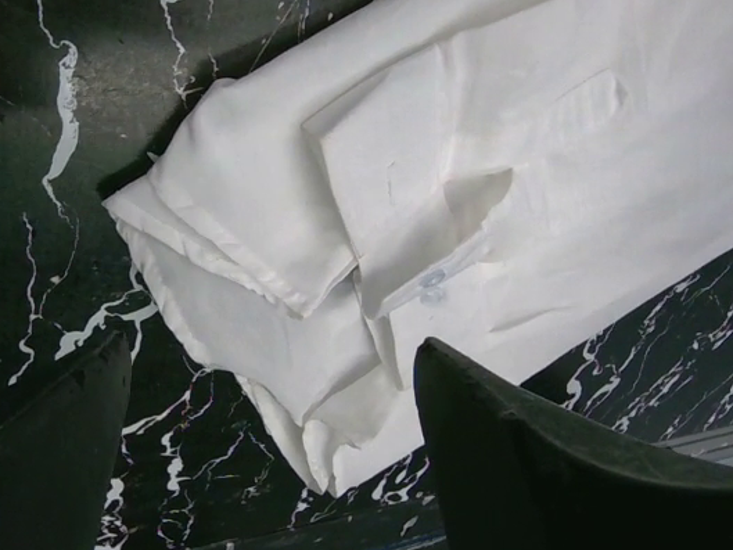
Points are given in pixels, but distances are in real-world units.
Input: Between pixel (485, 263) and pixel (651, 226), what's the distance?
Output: Approx. 0.12 m.
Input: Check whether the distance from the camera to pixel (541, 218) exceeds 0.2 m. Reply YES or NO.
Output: YES.
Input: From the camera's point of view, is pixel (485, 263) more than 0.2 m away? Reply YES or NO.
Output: YES.
